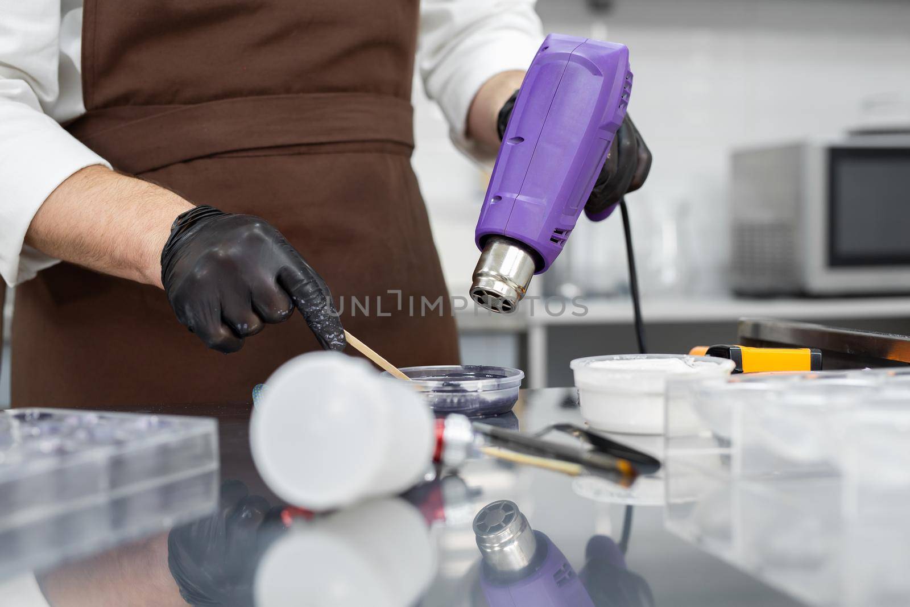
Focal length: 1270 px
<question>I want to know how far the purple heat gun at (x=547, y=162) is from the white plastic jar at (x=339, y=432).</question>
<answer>0.402 m</answer>
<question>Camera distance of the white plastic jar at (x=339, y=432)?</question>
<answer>0.674 m</answer>
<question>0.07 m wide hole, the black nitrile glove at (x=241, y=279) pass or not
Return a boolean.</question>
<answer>False</answer>
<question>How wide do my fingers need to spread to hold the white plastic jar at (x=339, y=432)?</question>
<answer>0.083 m</answer>
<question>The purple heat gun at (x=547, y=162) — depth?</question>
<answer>1.006 m</answer>
